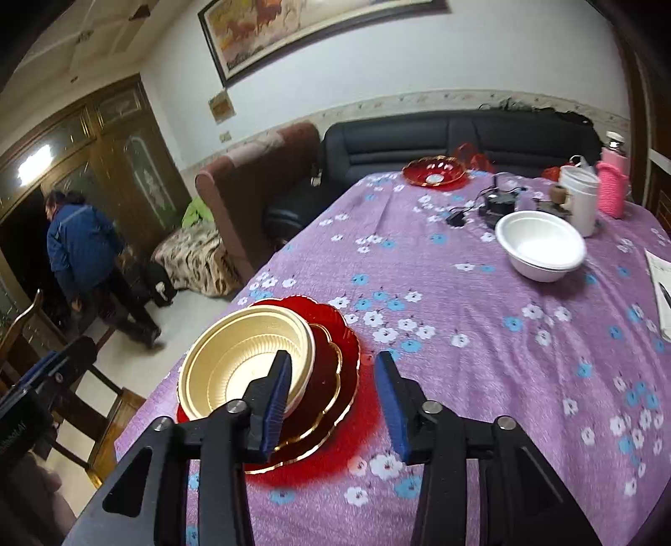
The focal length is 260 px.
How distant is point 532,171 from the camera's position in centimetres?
93.3

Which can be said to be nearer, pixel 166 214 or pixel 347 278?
pixel 347 278

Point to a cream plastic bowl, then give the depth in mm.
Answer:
[248, 357], 280 mm

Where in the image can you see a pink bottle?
[611, 184]

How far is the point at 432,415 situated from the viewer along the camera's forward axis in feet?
0.235

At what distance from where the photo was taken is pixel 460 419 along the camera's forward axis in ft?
0.222

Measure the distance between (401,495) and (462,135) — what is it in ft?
4.872

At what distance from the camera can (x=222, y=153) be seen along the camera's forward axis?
87.87 inches

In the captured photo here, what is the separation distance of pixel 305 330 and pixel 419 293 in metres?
0.161

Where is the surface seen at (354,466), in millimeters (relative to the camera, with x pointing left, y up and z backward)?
(-19, -149, -180)

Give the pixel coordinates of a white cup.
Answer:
(581, 196)

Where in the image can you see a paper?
(659, 271)

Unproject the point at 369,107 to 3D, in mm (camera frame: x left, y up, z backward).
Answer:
(-252, 1218, -1396)

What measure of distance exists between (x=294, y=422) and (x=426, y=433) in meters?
0.159

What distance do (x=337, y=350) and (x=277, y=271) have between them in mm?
226

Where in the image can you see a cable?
(456, 218)

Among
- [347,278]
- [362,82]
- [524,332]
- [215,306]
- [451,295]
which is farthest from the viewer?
[215,306]

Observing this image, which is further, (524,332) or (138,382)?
(138,382)

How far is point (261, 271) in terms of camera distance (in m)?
0.444

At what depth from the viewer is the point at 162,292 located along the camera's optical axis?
79.62 inches

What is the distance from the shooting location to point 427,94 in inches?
45.83

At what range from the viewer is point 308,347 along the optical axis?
209mm

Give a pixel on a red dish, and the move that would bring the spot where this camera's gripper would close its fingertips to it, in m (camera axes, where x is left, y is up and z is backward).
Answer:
(433, 170), offset (-0.265, 0.347, -0.454)
